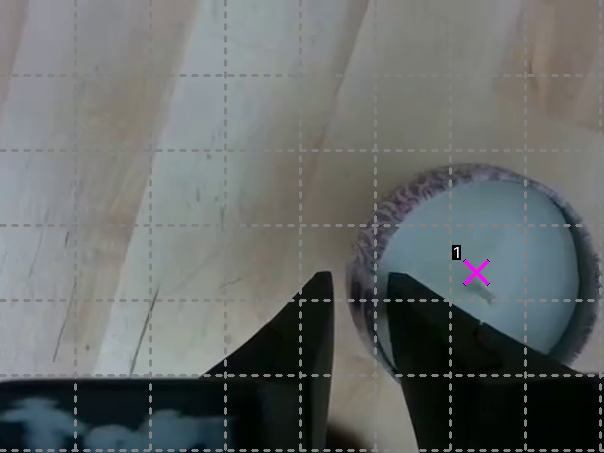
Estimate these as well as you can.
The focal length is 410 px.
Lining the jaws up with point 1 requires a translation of 0.030 metres to the right and 0.003 metres up.
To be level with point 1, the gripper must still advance 0.007 metres.
